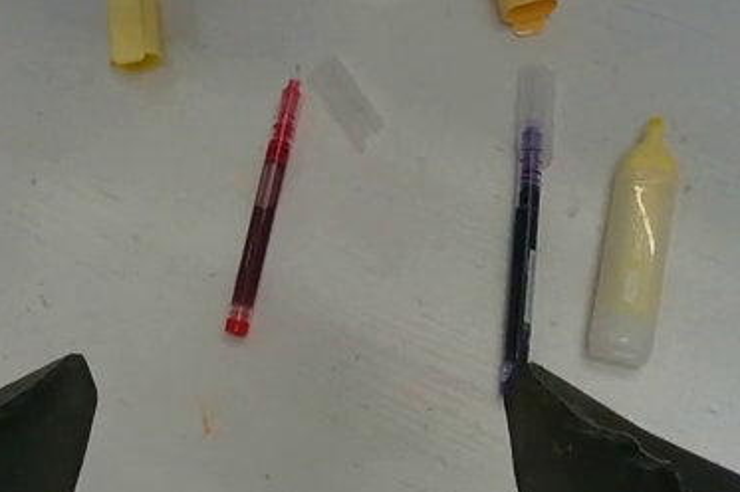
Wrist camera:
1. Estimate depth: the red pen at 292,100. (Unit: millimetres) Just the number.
340
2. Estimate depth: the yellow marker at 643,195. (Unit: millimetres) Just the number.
306
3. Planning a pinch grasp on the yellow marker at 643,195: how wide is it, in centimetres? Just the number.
2.3
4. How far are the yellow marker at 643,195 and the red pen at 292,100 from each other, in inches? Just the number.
6.0
